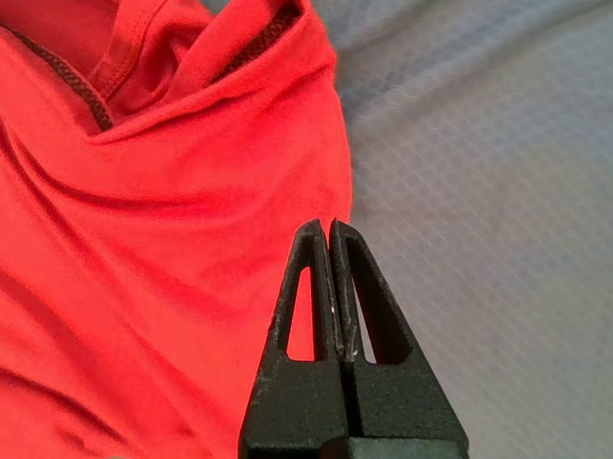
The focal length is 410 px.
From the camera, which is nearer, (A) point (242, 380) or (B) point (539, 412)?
(A) point (242, 380)

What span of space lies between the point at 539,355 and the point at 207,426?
7.28 inches

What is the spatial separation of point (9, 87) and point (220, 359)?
5.58 inches

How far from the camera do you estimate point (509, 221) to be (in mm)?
221

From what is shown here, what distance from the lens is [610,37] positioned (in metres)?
0.196

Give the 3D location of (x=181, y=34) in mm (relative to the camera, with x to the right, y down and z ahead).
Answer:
(-51, -79, 165)

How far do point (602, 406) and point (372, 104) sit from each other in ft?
0.711

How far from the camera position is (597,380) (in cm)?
23.6

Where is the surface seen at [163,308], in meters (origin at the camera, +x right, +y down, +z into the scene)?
(-0.063, 0.035, 0.178)

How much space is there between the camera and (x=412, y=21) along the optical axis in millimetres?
203

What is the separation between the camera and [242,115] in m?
0.168

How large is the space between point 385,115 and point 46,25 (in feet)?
0.539

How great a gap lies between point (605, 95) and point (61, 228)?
0.260 m

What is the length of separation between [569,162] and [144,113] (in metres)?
0.202

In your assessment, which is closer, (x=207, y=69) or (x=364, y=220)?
(x=207, y=69)

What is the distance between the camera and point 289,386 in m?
0.075

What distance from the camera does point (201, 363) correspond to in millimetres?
182

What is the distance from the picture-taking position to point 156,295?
17.8 centimetres

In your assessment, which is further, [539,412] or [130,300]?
[539,412]

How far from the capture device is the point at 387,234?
0.223m

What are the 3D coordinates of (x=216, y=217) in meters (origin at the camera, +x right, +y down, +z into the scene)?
(-0.039, -0.005, 0.174)
